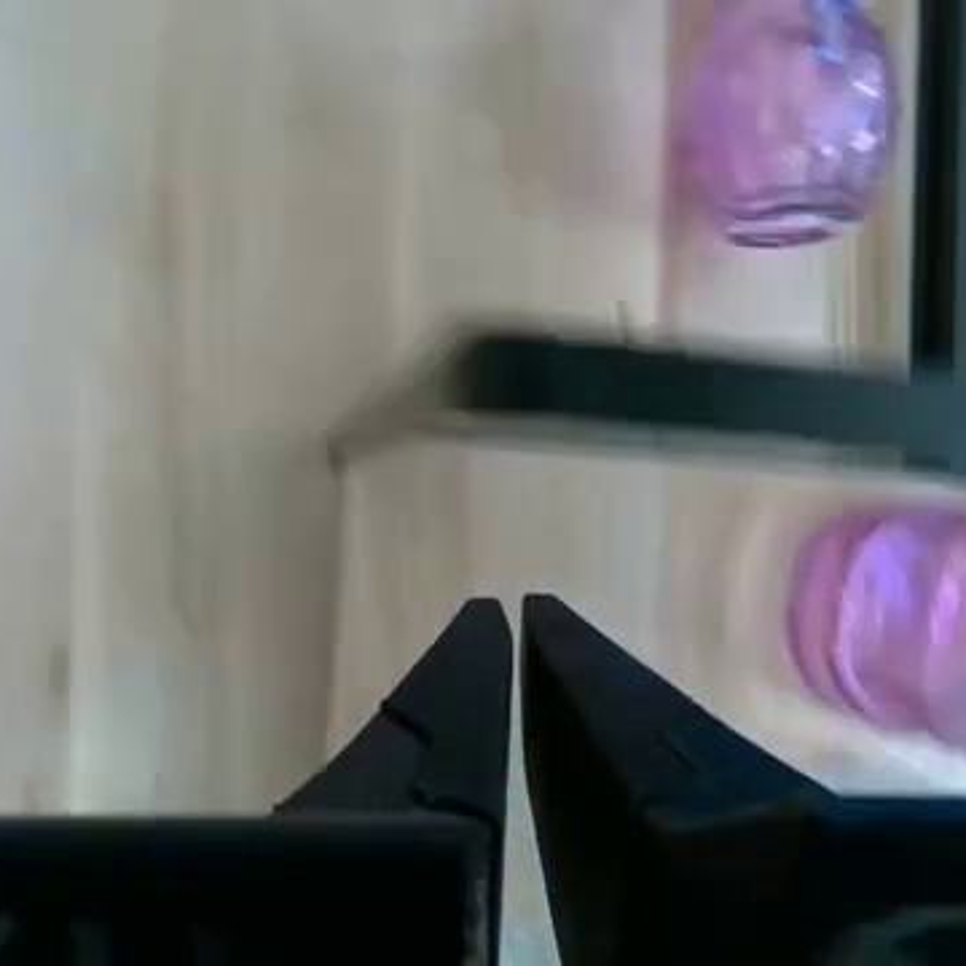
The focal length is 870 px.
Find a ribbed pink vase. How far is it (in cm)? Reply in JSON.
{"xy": [784, 122], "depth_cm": 25.3}
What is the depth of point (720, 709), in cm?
24.3
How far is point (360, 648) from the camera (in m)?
0.223
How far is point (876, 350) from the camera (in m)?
0.299
